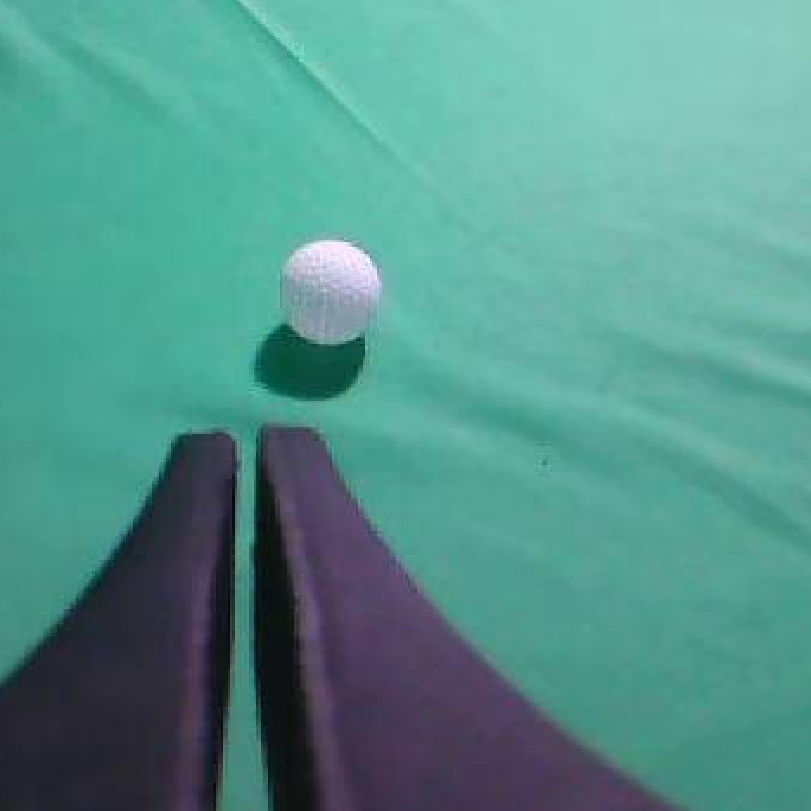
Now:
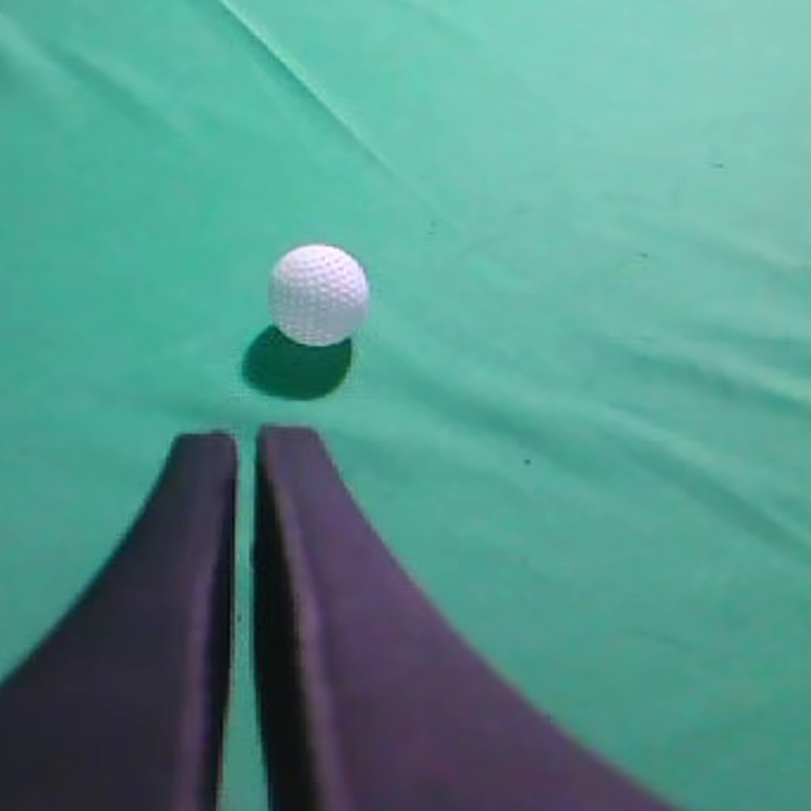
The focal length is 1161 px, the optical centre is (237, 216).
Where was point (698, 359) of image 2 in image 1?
[716, 353]
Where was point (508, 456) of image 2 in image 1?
[524, 455]
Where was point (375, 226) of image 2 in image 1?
[386, 219]
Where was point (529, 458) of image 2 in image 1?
[546, 457]
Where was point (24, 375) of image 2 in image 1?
[33, 377]
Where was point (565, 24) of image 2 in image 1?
[577, 8]
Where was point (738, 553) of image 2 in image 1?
[759, 553]
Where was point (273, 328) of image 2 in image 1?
[285, 326]
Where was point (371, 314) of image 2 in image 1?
[384, 310]
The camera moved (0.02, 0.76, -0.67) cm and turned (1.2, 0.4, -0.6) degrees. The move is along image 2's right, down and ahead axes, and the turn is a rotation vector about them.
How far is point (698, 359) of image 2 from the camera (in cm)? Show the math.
Same point in image 1: (716, 353)
Lens distortion: small
With the camera's turn undone = (716, 353) rotated by (-1.2, -0.4, 0.6) degrees = (706, 382)
Disparity in y = 382 − 359 = 23 px
Pixels from centre = 382 − 216 = 166 px
Depth = (focal length × move down − pixels from centre × move ahead) ÷ disparity = (1161 × 0.76 − 166 × (-0.67)) ÷ 23 = (882.36 − (-111.22)) ÷ 23 = 993.58 ÷ 23 = 43.2 cm
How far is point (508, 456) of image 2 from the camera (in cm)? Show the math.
Same point in image 1: (524, 455)
Lens distortion: small
With the camera's turn undone = (524, 455) rotated by (-1.2, -0.4, 0.6) degrees = (514, 483)
Disparity in y = 483 − 456 = 27 px
Pixels from centre = 483 − 216 = 267 px
Depth = (focal length × move down − pixels from centre × move ahead) ÷ disparity = (1161 × 0.76 − 267 × (-0.67)) ÷ 27 = (882.36 − (-178.89)) ÷ 27 = 1061.25 ÷ 27 = 39.3 cm
